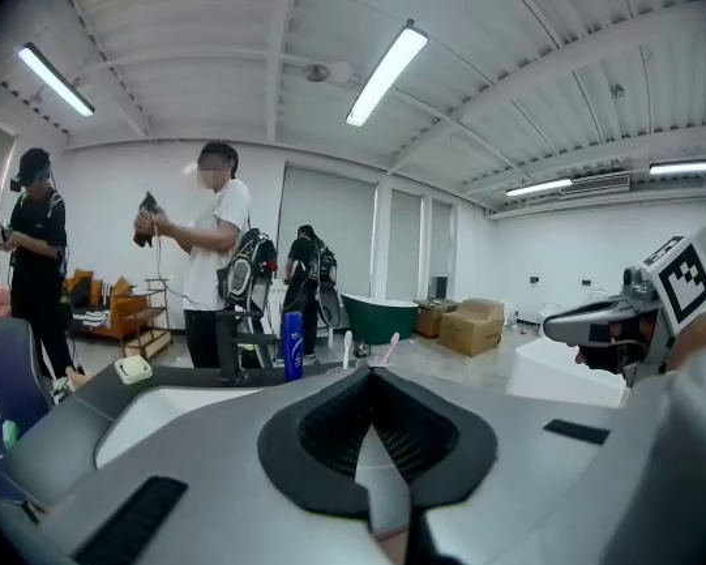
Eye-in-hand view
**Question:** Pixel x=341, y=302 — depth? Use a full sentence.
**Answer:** Pixel x=341, y=302 is at a depth of 2.83 metres.

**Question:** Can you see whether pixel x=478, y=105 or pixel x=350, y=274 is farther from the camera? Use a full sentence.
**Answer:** In terms of distance to the camera, between pixel x=478, y=105 and pixel x=350, y=274 the larger belongs to pixel x=350, y=274.

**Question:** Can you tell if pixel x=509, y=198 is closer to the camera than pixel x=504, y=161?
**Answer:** No

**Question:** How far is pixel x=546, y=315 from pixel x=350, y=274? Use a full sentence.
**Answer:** A string stretched from pixel x=546, y=315 to pixel x=350, y=274 would measure 3.70 metres.

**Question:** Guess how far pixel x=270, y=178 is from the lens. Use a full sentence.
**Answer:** Along the camera's viewing axis, pixel x=270, y=178 is 2.54 metres out.

